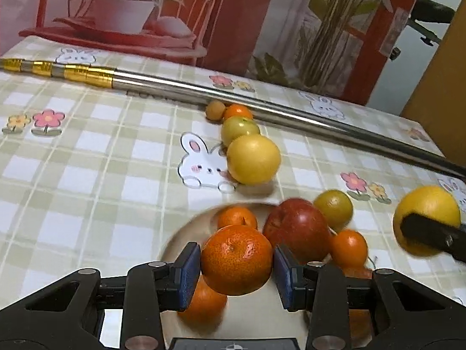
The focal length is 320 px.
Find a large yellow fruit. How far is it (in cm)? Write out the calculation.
Pixel: (254, 158)
Edges: (227, 161), (280, 157)
Span in the image = sqrt((280 - 227)^2 + (161 - 157)^2) = 53 px
Physical span ≈ 5.7 cm
Depth = focal length * physical span / span in the image = 320 * 5.7 / 53 = 34.4 cm
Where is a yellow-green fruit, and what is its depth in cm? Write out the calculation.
Pixel: (237, 125)
Edges: (221, 135), (254, 121)
Span in the image = sqrt((254 - 221)^2 + (135 - 121)^2) = 36 px
Physical span ≈ 4.3 cm
Depth = focal length * physical span / span in the image = 320 * 4.3 / 36 = 38.2 cm
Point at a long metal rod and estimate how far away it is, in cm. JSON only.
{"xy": [107, 78], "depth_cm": 41.0}
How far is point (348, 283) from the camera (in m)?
0.094
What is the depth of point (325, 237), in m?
0.256
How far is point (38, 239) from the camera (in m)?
0.227
